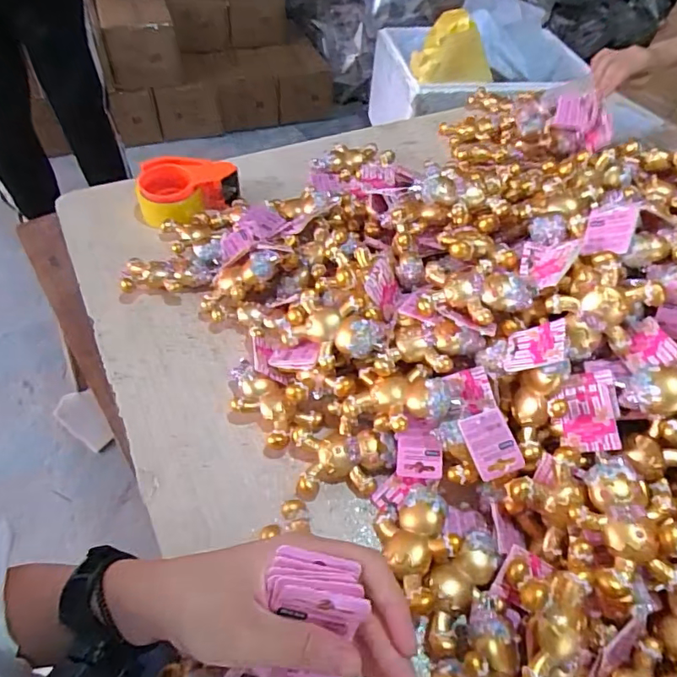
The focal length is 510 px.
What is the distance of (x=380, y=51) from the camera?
148.3cm

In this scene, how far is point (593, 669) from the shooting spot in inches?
15.43

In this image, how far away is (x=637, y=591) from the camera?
415 millimetres

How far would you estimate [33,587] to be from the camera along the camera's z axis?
0.364 m

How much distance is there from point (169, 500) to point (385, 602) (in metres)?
0.334

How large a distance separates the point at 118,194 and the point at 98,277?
0.590 feet

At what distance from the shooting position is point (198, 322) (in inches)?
26.35

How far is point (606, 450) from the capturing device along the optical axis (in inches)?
17.98

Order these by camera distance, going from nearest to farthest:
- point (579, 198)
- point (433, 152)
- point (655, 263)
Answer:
1. point (655, 263)
2. point (579, 198)
3. point (433, 152)

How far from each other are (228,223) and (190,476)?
0.415 metres

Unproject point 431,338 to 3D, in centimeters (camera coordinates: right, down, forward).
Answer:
(9.6, 0.0, 52.3)

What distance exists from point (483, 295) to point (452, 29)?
939mm

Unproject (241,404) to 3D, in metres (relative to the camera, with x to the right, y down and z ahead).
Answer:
(-0.107, 0.072, 0.557)

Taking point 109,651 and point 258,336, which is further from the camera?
point 258,336

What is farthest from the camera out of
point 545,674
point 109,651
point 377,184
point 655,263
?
point 377,184

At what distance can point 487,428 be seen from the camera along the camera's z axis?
0.491 m

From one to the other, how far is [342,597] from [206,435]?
13.73 inches

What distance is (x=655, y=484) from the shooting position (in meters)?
0.457

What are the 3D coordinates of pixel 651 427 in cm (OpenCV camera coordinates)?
(28.3, 8.1, 46.0)

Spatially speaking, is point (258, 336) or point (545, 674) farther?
point (258, 336)

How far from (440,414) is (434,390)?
2.3 centimetres

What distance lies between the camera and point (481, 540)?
467 millimetres
